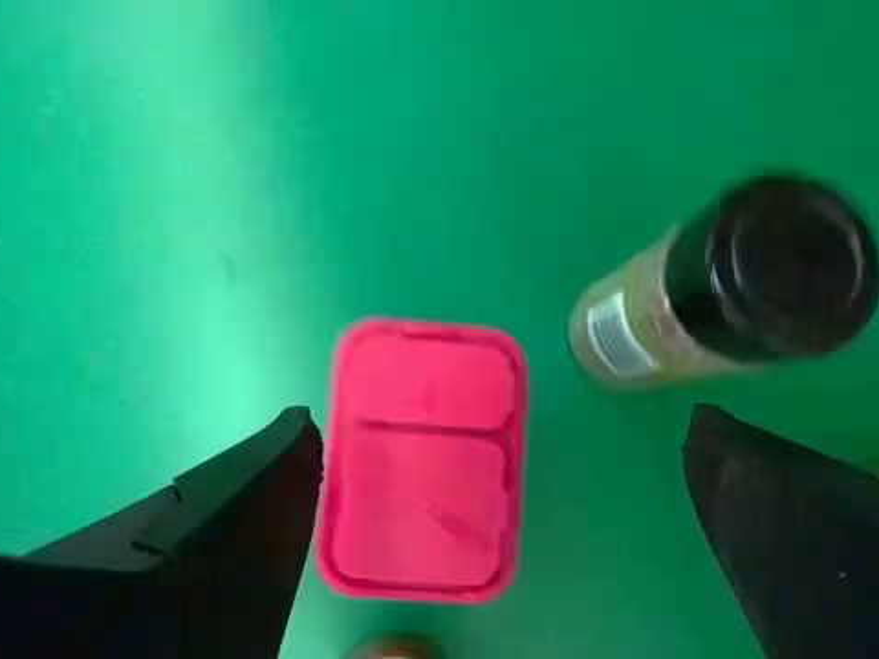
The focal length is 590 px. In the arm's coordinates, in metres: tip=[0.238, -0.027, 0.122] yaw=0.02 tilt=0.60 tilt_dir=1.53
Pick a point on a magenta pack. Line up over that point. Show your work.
Magenta pack: pixel (418, 456)
Where the gripper would land: (484, 449)
Gap right in the picture ≈ -0.016 m
Gap up in the picture ≈ -0.002 m
Picture right, in the arm's axes = (cos(yaw), sin(yaw)) = (cos(0.02), sin(0.02)) = (1.000, 0.020)
Picture up, in the arm's axes = (-sin(yaw), cos(yaw)) = (-0.020, 1.000)
Move = gap right × picture right + gap up × picture up = -0.016 × (1.000, 0.020) + (-0.002) × (-0.020, 1.000) = (-0.016, -0.002) m
Goal = tip + move = (0.238, -0.027) + (-0.016, -0.002) = (0.222, -0.029) m
Distance to move = √((-0.016)² + (-0.002)²) = 0.016 m
Lined up before the move (within 0.02 m)? 0.016 < 0.02, so yes
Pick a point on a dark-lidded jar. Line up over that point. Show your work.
Dark-lidded jar: pixel (735, 275)
Where the gripper would land: (484, 449)
Gap right in the picture ≈ 0.056 m
Gap up in the picture ≈ 0.037 m
Picture right, in the arm's axes = (cos(yaw), sin(yaw)) = (cos(0.02), sin(0.02)) = (1.000, 0.020)
Picture up, in the arm's axes = (-sin(yaw), cos(yaw)) = (-0.020, 1.000)
Move = gap right × picture right + gap up × picture up = 0.056 × (1.000, 0.020) + 0.037 × (-0.020, 1.000) = (0.055, 0.038) m
Goal = tip + move = (0.238, -0.027) + (0.055, 0.038) = (0.293, 0.011) m
Distance to move = √(0.055² + 0.038²) = 0.067 m
Lined up before the move (within 0.02 m)? 0.067 ≥ 0.02, so no
